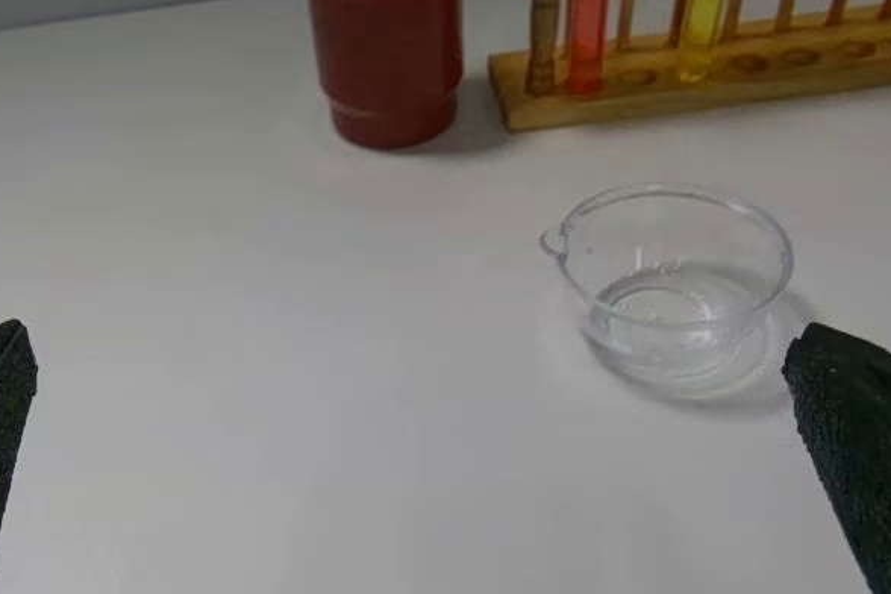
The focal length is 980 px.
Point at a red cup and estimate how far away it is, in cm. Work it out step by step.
Position in the image: (384, 18)
Edge pixels: (314, 37), (459, 37)
Size in pixels = 459 − 314 = 145 px
True size ≈ 7.2 cm
Distance from the camera = focal length × true size / size in pixels = 980 × 7.2 / 145 = 48.7 cm
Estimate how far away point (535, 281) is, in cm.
43.0
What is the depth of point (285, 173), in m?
0.506
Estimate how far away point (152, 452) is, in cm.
38.7
